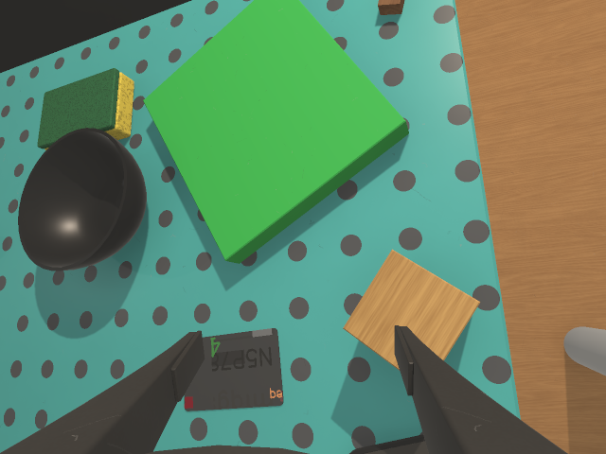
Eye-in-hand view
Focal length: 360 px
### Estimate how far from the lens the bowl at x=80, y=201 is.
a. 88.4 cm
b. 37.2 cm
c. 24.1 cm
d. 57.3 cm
b

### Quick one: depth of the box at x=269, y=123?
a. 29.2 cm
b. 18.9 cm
a

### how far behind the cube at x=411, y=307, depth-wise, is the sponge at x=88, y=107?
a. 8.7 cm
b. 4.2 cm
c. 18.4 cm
c

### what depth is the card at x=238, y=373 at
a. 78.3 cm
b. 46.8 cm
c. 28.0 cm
c

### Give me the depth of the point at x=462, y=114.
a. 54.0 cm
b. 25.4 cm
b

